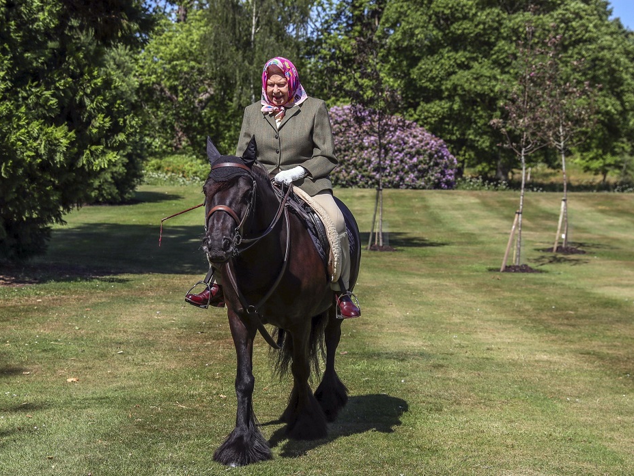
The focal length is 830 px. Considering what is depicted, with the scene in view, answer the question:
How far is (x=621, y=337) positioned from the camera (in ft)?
51.2

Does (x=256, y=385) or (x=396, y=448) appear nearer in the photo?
(x=396, y=448)

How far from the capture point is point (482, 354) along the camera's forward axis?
13.4 meters

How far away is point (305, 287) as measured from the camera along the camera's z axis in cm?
749

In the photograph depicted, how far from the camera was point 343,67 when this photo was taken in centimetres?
3147

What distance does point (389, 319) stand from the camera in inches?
649

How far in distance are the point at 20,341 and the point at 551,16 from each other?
52.3m

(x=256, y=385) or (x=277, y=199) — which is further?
(x=256, y=385)

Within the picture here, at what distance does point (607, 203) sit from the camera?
164 ft

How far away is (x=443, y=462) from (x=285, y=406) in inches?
91.3

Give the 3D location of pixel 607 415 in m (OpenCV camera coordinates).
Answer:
(3.45, 2.11, 9.91)

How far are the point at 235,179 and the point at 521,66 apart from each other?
4938 cm

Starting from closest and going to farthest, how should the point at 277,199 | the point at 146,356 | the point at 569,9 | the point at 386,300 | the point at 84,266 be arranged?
the point at 277,199 → the point at 146,356 → the point at 386,300 → the point at 84,266 → the point at 569,9

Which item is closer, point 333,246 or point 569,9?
point 333,246

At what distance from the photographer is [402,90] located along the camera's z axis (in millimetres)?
60978

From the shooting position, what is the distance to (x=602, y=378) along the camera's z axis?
474 inches

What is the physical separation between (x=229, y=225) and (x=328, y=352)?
3.63 m

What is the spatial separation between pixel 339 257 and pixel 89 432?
9.72ft

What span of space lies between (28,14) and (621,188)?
5390cm

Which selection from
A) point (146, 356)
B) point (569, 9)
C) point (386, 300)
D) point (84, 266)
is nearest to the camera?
point (146, 356)

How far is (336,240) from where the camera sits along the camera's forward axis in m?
8.10

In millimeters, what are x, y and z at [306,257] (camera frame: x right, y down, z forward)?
(-93, 173, 7519)

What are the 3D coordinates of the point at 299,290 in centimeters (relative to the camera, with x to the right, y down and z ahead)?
(-16, 47, 743)
